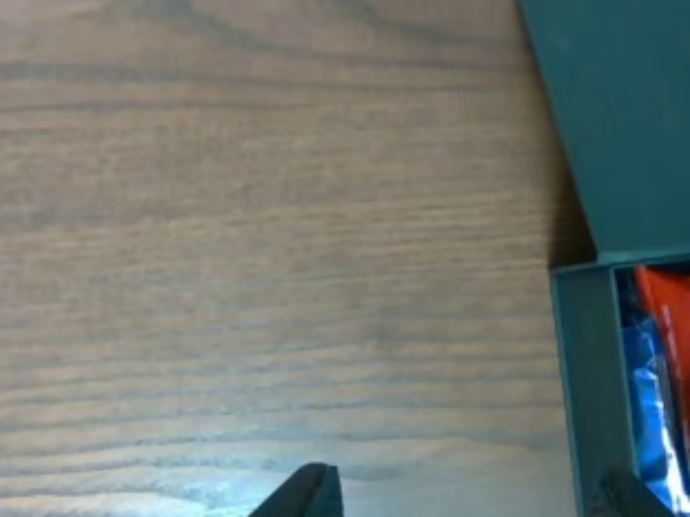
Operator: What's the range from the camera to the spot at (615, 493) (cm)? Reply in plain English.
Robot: The spot at (615, 493) sits 8.0 centimeters from the camera.
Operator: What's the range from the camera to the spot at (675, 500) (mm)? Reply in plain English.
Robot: The spot at (675, 500) is at a depth of 285 millimeters.
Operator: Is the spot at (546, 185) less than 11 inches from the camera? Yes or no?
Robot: no
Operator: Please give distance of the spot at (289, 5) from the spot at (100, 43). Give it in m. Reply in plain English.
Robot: Measured in 3D, the distance from the spot at (289, 5) to the spot at (100, 43) is 0.093 meters.
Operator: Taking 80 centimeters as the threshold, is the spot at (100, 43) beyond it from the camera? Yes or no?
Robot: no
